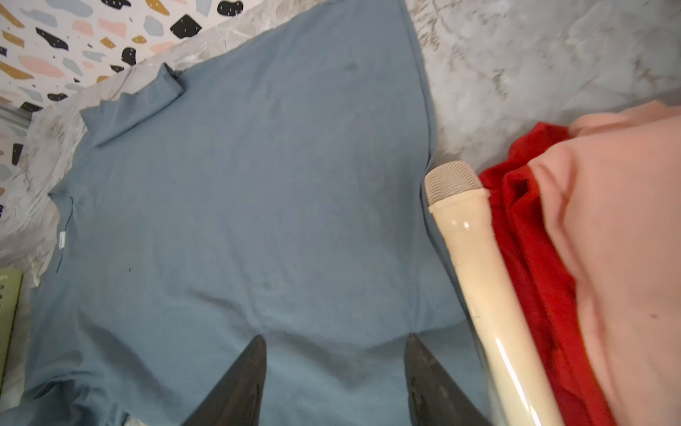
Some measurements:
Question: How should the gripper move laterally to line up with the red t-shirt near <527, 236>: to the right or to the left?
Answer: Right.

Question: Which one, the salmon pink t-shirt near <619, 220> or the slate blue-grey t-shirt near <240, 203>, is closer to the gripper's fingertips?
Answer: The salmon pink t-shirt.

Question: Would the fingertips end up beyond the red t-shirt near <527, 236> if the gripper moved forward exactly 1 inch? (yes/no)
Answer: No.

